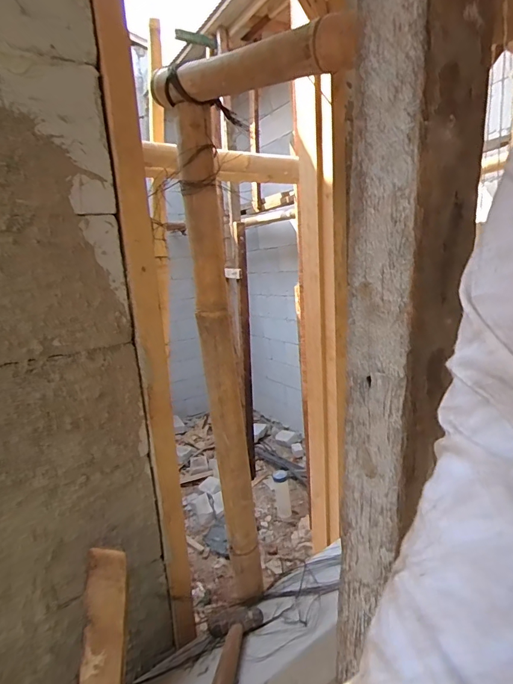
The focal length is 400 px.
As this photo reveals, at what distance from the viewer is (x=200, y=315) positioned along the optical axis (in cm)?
71.6

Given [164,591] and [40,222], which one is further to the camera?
[164,591]

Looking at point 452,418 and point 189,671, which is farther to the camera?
point 189,671

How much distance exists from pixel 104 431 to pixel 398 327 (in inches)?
22.24

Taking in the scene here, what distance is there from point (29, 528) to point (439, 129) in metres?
0.74

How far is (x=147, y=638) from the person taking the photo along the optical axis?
772 millimetres

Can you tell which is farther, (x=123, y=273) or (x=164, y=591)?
(x=164, y=591)

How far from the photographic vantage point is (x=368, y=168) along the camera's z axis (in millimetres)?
234

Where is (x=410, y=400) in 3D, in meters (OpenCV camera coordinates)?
(0.090, 0.034, 0.231)

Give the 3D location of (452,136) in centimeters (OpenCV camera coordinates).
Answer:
(10.7, -11.2, 21.8)

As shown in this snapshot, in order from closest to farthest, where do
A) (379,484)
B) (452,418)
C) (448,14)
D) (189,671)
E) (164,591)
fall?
1. (452,418)
2. (448,14)
3. (379,484)
4. (189,671)
5. (164,591)

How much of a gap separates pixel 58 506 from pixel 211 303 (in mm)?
408

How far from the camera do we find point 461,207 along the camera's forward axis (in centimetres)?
23.1

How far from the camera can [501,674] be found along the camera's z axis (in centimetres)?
10.7

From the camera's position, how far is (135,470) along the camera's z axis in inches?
27.56

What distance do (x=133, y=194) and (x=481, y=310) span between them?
0.56 meters

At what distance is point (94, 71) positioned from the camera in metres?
0.58

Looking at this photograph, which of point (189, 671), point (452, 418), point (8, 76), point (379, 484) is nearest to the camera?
point (452, 418)

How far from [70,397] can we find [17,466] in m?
0.13

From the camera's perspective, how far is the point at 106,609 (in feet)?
1.91

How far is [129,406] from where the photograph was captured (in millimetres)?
666

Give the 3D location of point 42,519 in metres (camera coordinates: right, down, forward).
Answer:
(-0.342, 0.284, 0.636)

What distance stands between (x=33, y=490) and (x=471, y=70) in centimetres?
71.3
